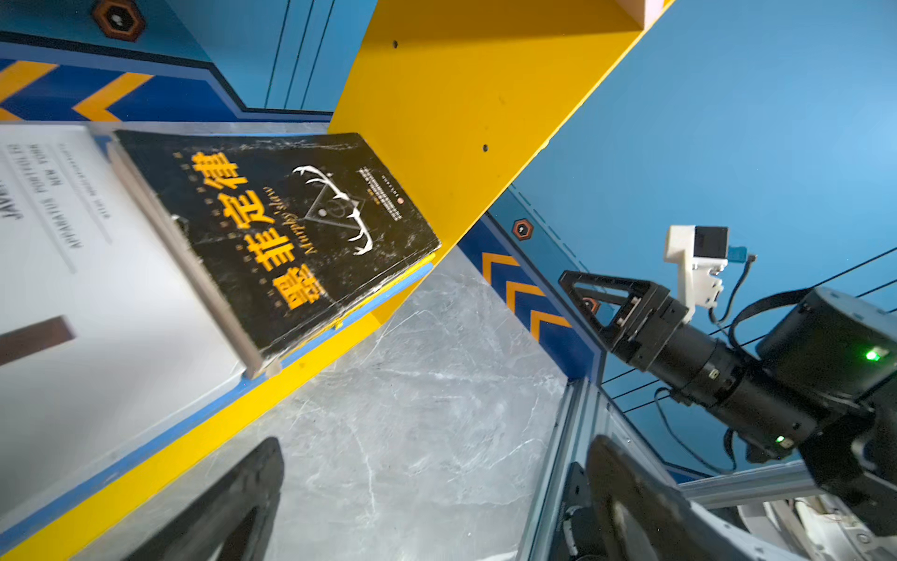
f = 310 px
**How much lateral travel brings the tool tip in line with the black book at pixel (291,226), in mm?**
The lateral offset of the black book at pixel (291,226) from the gripper fingertips is 102 millimetres to the left.

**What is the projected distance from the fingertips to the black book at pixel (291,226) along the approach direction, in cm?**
The forward distance from the fingertips along the tool axis to the black book at pixel (291,226) is 15.6 centimetres.

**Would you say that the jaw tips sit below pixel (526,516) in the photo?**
No.

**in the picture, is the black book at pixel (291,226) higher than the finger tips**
Yes.

